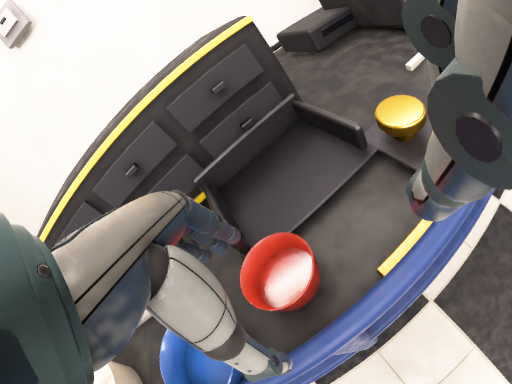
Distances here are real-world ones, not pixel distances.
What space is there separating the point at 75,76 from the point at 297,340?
4.726 ft

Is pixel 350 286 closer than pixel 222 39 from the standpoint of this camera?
Yes

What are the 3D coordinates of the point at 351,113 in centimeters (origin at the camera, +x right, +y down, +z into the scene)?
(16.9, -13.9, 37.3)

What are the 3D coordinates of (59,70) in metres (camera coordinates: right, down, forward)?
(-1.054, -0.652, 0.812)

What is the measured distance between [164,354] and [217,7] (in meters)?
1.471

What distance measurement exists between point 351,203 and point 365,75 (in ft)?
1.045

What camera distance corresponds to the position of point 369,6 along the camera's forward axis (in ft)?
1.500

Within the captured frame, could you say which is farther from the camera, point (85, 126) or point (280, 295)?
point (85, 126)

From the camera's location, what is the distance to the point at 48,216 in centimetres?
31.9

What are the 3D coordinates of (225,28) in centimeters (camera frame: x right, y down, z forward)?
(-4.8, -25.8, 30.3)

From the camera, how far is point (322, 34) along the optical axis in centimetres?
54.4

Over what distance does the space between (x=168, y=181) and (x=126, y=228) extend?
1.072 ft

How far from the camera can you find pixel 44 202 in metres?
1.089

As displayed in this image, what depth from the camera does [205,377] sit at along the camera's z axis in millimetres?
223

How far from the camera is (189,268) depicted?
0.078 metres

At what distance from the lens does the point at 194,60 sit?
30.4cm

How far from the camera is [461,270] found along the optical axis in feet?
2.199

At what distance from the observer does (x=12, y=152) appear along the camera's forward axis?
0.846 metres

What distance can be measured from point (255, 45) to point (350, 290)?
37.7 cm

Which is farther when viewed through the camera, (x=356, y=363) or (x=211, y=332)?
(x=356, y=363)

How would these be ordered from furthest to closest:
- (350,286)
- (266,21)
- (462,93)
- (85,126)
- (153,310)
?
1. (266,21)
2. (85,126)
3. (350,286)
4. (153,310)
5. (462,93)

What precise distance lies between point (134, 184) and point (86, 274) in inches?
13.66

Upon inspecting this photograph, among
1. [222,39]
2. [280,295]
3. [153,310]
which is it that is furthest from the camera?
[222,39]
